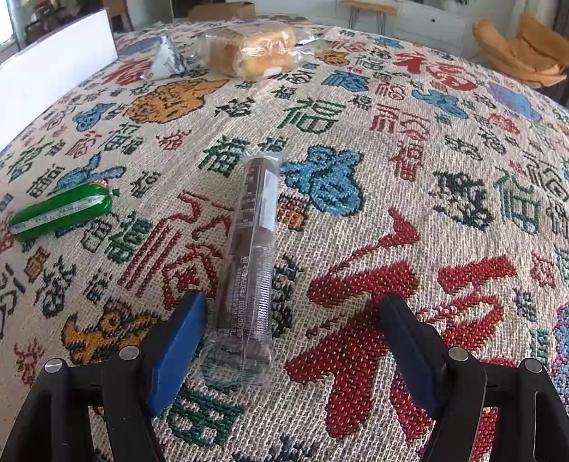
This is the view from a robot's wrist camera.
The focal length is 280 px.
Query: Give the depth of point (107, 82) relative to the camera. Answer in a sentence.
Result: The z-distance from the camera to point (107, 82) is 296 mm.
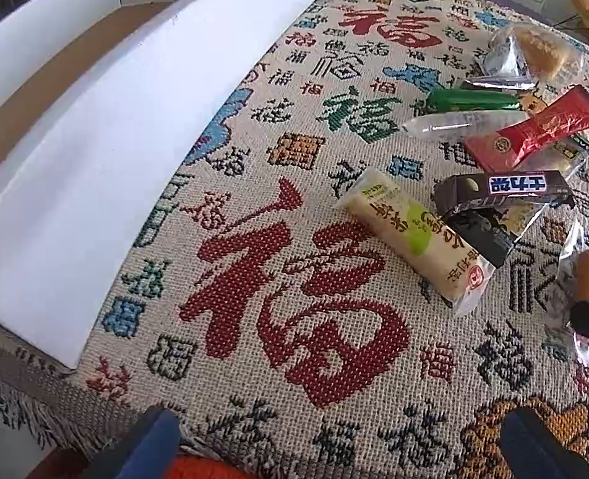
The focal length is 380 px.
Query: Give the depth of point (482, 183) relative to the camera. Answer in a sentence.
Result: The z-distance from the camera to point (482, 183) is 205 mm.
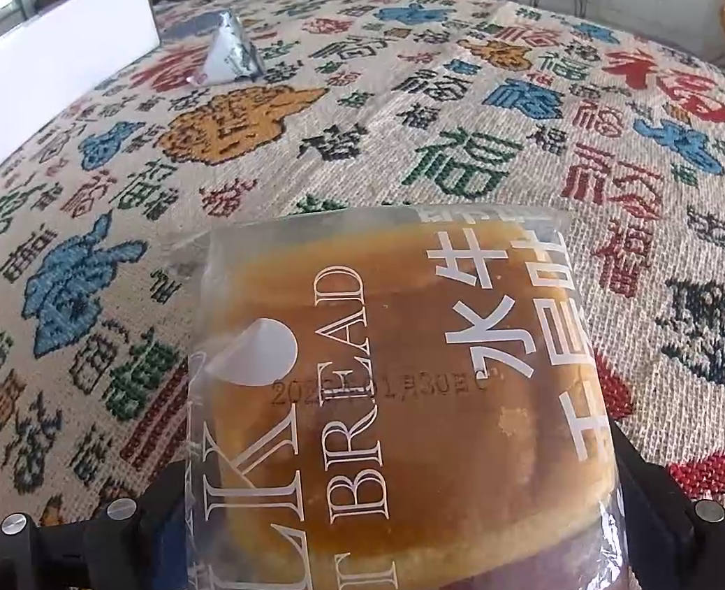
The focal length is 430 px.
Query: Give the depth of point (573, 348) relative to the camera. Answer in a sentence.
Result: The z-distance from the camera to point (573, 348) is 85 mm.
